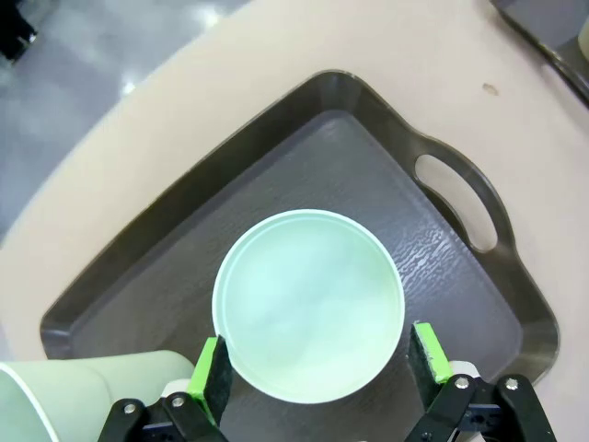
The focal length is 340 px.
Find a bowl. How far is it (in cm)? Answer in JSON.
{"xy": [308, 304], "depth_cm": 22.4}
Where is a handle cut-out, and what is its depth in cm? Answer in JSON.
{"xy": [465, 198], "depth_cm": 23.2}
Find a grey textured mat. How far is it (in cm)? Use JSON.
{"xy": [368, 166], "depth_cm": 24.7}
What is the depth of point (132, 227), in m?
0.251
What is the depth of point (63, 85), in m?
1.505
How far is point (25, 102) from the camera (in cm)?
158.7
